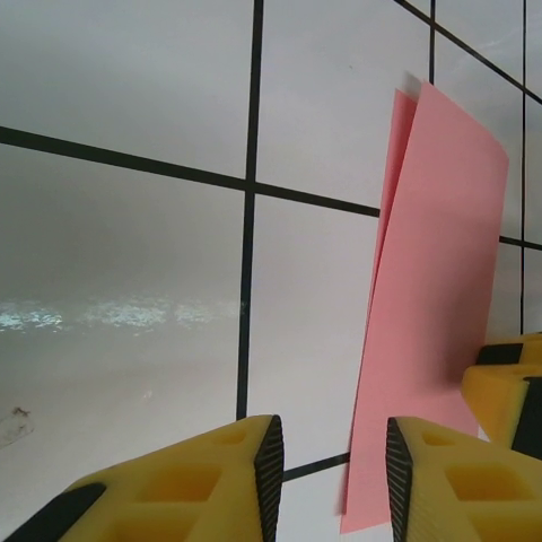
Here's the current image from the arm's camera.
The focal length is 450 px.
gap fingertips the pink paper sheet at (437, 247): 14.4 cm
